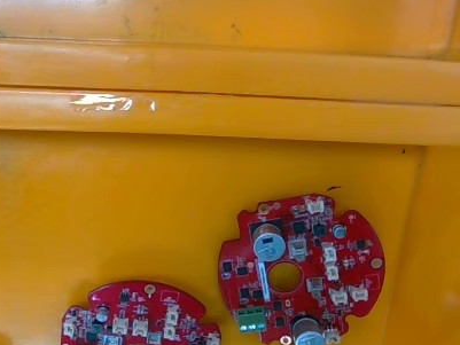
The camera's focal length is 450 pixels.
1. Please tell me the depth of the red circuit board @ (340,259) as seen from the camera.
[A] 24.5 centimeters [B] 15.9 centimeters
[A] 24.5 centimeters
